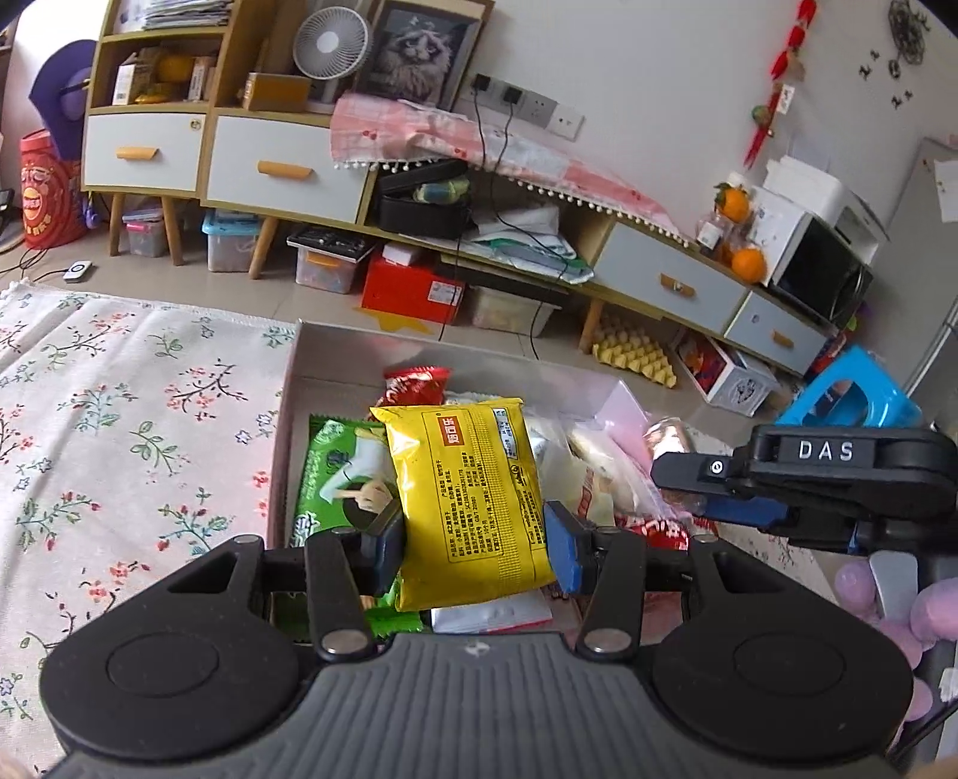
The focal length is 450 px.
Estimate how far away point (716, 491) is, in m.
0.162
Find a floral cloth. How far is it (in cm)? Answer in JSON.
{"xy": [120, 431], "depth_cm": 19.4}
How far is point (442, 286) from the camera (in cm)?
98.8
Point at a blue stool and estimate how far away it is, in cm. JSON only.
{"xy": [850, 401], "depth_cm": 110.8}
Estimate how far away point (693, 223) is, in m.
1.156
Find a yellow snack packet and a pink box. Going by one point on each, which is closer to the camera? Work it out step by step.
Yellow snack packet: at (467, 497), depth ≈ 14.7 cm
Pink box: at (287, 419), depth ≈ 20.3 cm
Compare the depths: 14.7 < 20.3
Answer: yellow snack packet
